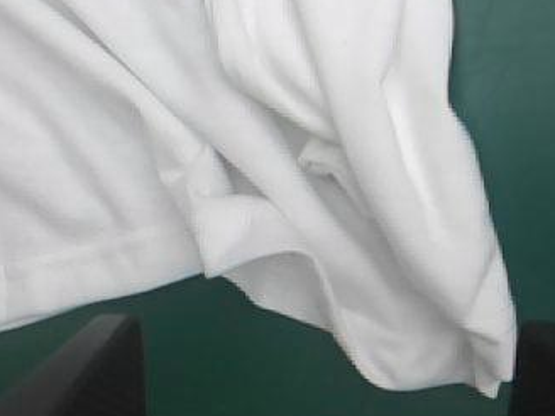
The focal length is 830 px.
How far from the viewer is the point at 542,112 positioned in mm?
266

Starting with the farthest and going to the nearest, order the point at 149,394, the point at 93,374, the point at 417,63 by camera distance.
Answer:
the point at 149,394, the point at 417,63, the point at 93,374

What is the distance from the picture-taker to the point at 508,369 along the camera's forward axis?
25.9cm

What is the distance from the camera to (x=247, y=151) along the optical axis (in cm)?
28.1

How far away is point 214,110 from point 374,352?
9.9 cm

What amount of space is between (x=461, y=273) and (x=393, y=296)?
0.03 metres

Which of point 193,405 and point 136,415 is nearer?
point 136,415

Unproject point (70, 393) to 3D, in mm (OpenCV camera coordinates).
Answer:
(-23, 21, 97)

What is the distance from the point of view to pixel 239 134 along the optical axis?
28.2 centimetres

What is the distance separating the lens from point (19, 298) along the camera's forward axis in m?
0.33

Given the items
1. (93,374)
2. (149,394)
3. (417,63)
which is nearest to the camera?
(93,374)

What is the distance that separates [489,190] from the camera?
0.900ft

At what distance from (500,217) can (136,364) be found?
0.596 ft

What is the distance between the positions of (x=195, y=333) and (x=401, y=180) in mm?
99

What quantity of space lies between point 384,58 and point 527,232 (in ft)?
0.24

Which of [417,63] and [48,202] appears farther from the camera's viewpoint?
[48,202]

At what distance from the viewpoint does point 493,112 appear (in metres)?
0.27

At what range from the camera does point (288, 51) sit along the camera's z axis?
10.75 inches

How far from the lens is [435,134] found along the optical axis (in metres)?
0.27

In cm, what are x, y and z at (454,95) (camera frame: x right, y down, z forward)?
(5.9, -3.7, 27.4)

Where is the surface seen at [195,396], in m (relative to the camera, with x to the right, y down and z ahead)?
(-0.030, 0.068, 0.310)

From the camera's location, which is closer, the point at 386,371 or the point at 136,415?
the point at 136,415

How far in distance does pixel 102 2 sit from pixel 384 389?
0.552 feet
